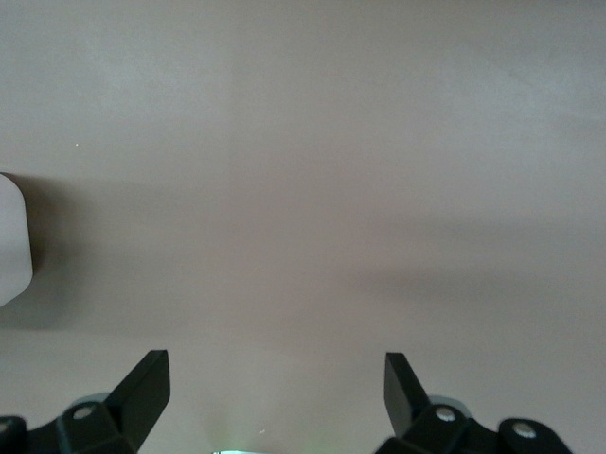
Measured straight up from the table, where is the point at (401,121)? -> Its height is 0.000 metres.
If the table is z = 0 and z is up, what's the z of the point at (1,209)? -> It's 0.068 metres up.
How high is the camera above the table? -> It's 0.540 metres up.
